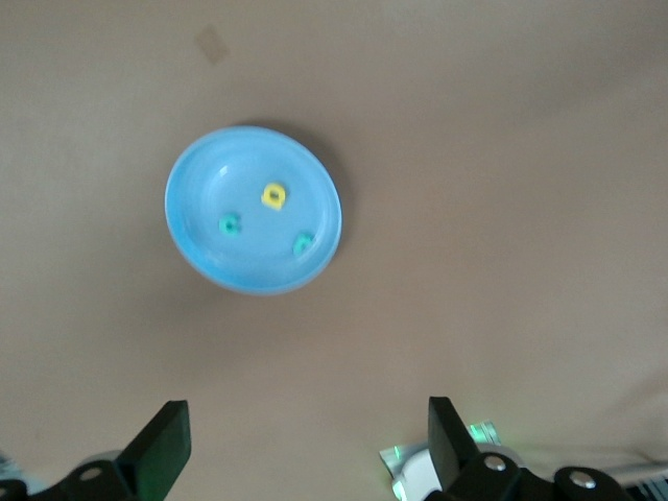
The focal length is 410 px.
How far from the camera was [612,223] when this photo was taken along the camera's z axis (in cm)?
47.9

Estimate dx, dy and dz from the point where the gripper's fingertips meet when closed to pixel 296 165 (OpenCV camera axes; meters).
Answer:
(-0.034, -0.160, 0.278)

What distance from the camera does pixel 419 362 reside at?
22.90 inches

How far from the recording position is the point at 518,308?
1.761 ft

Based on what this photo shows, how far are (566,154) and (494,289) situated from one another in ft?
0.596

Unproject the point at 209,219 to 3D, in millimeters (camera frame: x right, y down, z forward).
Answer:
(-150, -41, 472)

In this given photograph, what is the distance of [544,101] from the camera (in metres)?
0.415

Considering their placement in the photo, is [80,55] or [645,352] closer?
[80,55]

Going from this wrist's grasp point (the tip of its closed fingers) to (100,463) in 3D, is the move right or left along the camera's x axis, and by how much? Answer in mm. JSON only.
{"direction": "left", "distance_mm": 52}

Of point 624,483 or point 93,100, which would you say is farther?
point 624,483

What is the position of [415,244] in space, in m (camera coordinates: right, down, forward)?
(0.096, -0.013, 0.493)

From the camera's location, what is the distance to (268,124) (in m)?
0.429

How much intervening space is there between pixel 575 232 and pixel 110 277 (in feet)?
1.918

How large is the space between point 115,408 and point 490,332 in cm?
58.1

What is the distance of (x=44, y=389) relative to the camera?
0.614m

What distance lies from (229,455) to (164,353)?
0.770 feet

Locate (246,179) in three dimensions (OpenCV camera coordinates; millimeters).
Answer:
(-101, -85, 452)

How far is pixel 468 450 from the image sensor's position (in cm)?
11.4

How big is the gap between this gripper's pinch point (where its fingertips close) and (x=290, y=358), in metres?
0.429

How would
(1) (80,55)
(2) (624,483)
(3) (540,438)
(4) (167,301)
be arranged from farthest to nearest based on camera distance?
(2) (624,483) > (3) (540,438) > (4) (167,301) > (1) (80,55)

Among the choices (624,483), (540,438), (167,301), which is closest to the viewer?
(167,301)

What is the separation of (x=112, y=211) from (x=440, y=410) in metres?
0.466

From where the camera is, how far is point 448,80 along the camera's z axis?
40.7 centimetres

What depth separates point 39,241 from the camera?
0.496m

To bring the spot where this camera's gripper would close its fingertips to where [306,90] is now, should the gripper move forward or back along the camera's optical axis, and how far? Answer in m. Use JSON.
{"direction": "forward", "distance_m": 0.248}

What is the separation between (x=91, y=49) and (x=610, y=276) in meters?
0.645

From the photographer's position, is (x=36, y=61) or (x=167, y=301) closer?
(x=36, y=61)
